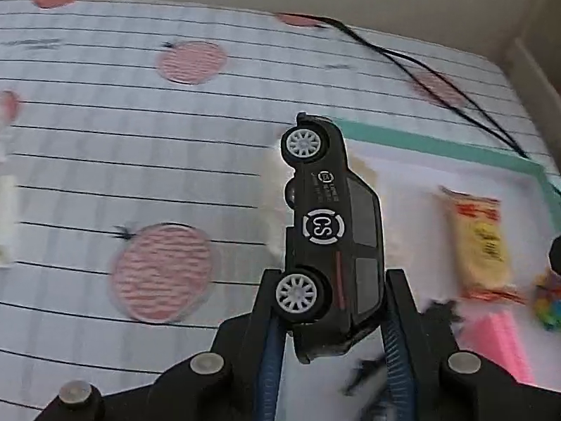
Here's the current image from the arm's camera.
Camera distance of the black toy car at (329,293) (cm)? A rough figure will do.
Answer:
10 cm
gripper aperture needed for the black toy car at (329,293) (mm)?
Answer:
25 mm
